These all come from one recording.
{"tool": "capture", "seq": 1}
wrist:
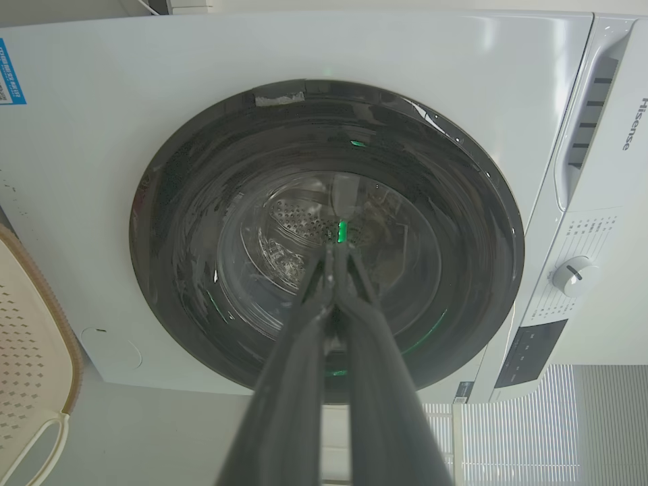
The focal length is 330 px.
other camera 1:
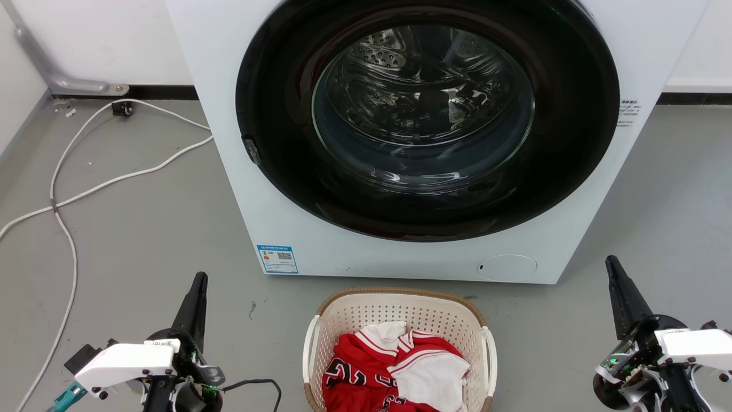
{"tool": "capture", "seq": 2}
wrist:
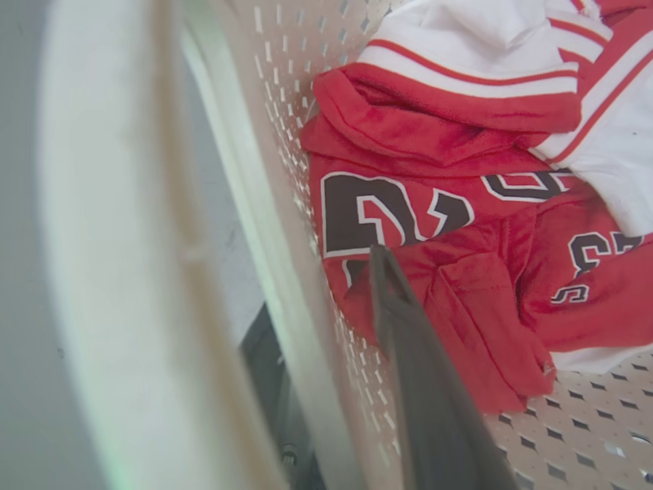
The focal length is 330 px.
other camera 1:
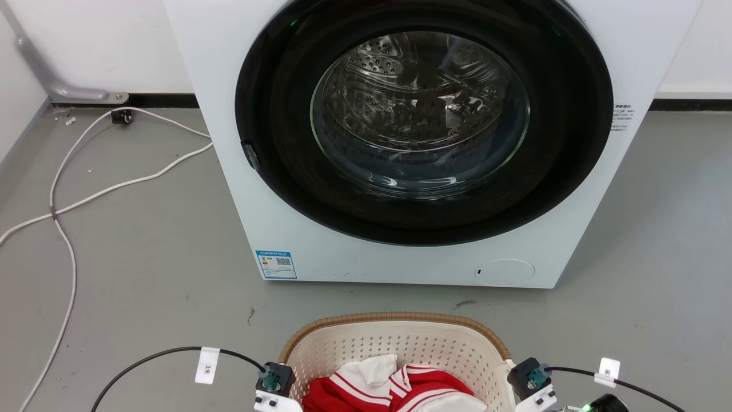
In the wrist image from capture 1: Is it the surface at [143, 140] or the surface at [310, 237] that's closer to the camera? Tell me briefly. It looks like the surface at [143, 140] is nearer.
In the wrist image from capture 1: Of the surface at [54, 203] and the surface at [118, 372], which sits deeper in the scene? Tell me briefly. I think the surface at [118, 372].
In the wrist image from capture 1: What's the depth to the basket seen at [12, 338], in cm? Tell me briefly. That's 44.4 cm.
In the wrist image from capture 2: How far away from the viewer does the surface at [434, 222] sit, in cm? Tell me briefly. The depth is 19.8 cm.
